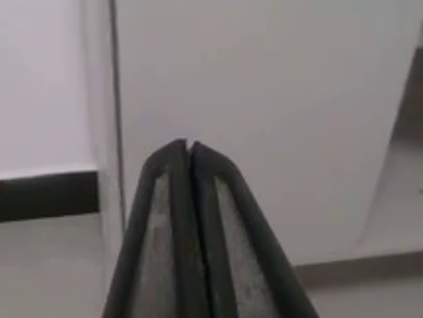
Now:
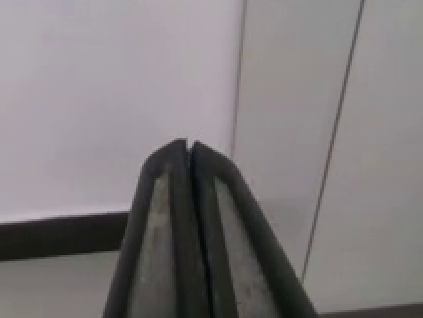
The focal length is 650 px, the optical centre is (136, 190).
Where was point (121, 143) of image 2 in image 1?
out of view
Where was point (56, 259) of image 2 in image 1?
out of view
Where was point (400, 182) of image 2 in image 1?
[199, 122]
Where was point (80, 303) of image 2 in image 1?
out of view
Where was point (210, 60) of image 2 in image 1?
[45, 9]
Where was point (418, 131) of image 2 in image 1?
[203, 59]
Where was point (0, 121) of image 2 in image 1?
out of view
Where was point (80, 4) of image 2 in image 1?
out of view
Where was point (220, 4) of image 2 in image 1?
out of view
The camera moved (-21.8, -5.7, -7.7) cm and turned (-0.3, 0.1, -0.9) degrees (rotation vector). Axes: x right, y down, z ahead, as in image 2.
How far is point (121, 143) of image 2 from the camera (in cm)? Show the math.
Same point in image 1: out of view, so can't triangulate
Depth ~ 97.8 cm
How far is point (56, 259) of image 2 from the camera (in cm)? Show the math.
Same point in image 1: out of view, so can't triangulate
Depth ~ 108.6 cm
